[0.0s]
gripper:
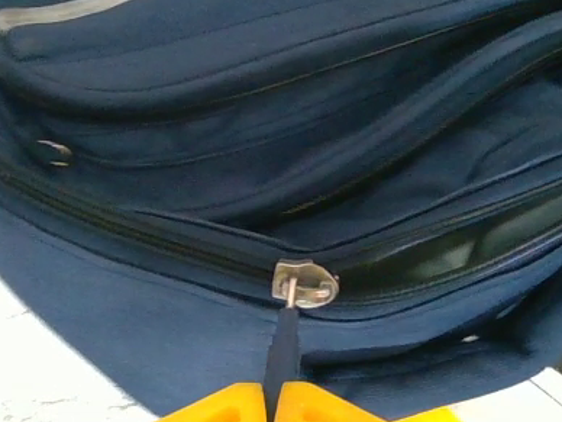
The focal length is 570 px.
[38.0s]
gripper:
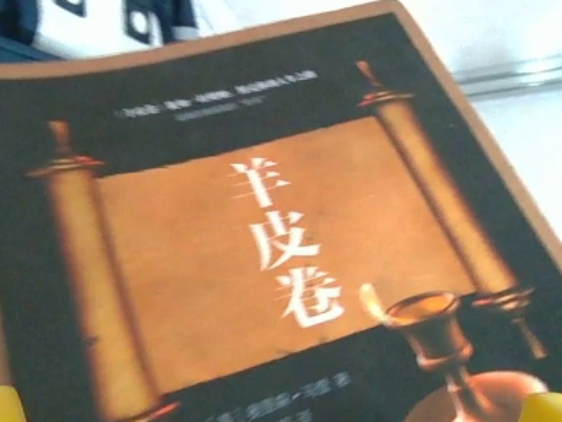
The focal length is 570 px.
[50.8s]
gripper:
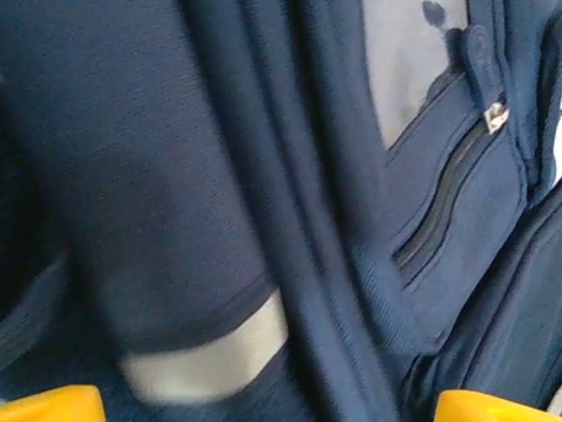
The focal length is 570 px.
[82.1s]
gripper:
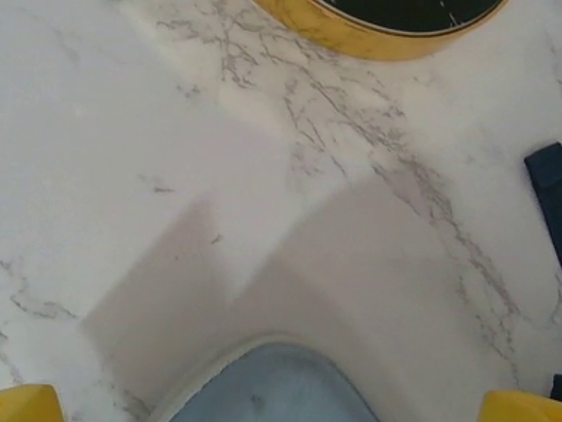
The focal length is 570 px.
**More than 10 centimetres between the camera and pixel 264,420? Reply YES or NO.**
YES

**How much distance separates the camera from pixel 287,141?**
21 centimetres

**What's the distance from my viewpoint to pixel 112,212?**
18 centimetres

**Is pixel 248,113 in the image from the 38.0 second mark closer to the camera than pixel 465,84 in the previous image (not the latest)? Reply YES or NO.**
YES

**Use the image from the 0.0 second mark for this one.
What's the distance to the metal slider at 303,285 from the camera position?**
11 centimetres

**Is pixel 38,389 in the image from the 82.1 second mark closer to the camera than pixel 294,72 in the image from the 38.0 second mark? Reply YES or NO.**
YES

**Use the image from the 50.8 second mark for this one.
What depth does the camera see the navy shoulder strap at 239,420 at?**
11 centimetres

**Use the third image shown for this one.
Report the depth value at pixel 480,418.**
8 centimetres

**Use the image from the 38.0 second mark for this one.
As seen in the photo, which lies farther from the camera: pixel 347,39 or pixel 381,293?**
Pixel 347,39

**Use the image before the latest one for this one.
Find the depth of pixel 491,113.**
21 centimetres

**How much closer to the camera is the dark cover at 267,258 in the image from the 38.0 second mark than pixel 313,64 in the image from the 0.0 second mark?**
4 centimetres

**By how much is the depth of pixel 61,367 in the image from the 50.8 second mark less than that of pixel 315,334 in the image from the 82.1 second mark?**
10 centimetres

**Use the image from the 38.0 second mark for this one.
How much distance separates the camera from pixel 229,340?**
13 centimetres

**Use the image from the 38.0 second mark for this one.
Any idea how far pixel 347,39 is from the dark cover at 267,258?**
8 centimetres

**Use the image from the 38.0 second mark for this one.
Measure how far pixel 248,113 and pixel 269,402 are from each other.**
8 centimetres

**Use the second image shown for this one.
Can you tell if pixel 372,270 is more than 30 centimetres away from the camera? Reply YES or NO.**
NO

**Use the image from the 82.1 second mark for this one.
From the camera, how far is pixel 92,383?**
17 centimetres

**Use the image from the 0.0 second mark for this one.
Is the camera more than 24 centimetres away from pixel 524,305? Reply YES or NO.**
NO

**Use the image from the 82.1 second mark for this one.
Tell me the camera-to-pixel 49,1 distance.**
19 centimetres

